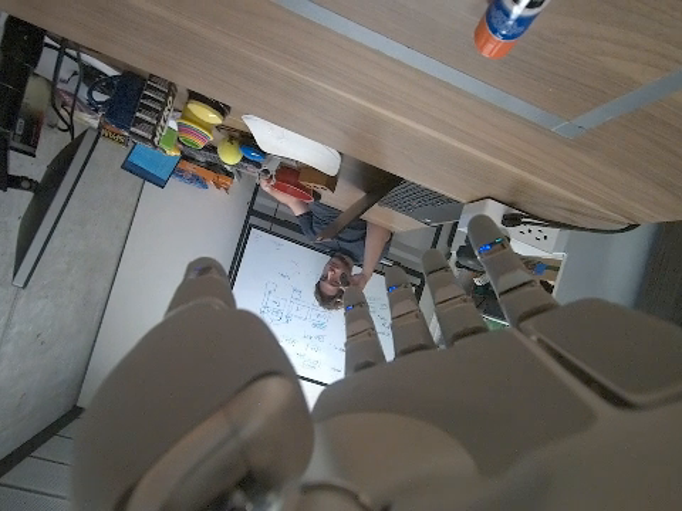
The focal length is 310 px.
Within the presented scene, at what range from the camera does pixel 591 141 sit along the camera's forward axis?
0.311 metres

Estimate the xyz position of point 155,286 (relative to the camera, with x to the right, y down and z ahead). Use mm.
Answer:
(-1155, 177, 1914)

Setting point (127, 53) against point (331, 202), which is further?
point (331, 202)

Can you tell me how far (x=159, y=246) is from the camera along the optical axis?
1.910 meters

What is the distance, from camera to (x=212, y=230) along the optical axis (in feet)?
6.459

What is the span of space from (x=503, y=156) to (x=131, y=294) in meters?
2.137

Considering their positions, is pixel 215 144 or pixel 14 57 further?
pixel 215 144

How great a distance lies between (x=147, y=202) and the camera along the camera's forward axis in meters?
1.889

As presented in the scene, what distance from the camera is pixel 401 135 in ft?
1.371

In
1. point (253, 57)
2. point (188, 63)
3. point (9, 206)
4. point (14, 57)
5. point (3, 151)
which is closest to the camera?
point (253, 57)

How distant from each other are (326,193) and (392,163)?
0.531 meters

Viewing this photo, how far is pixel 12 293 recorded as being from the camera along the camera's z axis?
1.180 meters

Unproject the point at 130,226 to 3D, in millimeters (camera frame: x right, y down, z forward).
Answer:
(-1265, -157, 1853)

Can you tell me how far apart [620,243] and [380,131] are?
1340 mm

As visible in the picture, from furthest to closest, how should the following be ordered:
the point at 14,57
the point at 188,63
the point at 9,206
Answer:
the point at 9,206 → the point at 14,57 → the point at 188,63

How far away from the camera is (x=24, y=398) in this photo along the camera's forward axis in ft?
4.712

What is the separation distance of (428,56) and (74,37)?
49.3 cm

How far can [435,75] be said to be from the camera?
29.4 cm

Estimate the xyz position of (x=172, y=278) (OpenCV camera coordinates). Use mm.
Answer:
(-1056, 138, 1932)

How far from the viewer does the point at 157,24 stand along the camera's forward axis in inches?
13.91

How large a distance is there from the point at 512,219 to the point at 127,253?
6.820 feet

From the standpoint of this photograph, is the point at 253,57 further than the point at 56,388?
No

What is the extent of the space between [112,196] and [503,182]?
1852 mm
